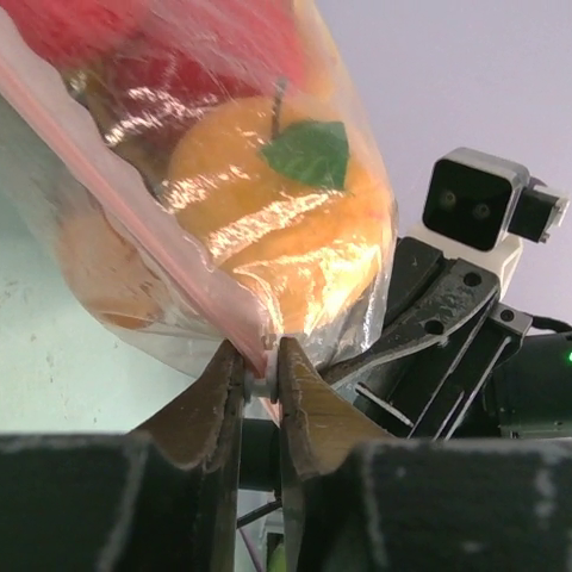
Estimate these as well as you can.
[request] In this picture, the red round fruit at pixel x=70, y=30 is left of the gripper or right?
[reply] Left.
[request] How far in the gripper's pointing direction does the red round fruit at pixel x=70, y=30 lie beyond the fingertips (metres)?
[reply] 0.047 metres.
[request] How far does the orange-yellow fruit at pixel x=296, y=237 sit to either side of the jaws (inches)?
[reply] Right: 0.4 inches.
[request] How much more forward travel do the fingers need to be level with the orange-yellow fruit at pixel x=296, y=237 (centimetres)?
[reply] 2.5 centimetres.
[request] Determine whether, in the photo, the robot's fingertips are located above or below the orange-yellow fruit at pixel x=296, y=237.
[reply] Below.
